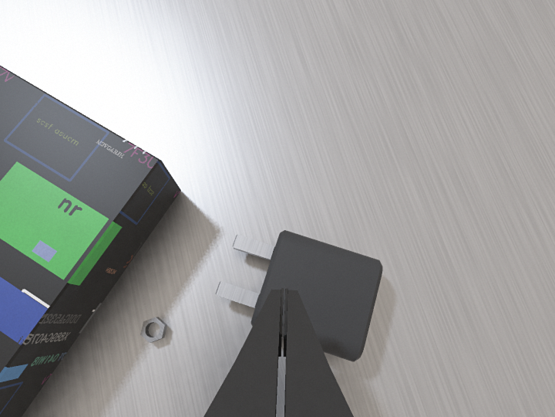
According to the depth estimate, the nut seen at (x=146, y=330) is 17.4 cm from the camera.
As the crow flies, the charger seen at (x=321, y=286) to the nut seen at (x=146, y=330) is 8.0 cm.
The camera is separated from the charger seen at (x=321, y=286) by 16.4 cm.
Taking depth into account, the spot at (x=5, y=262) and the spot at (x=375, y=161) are 16.8 cm apart.
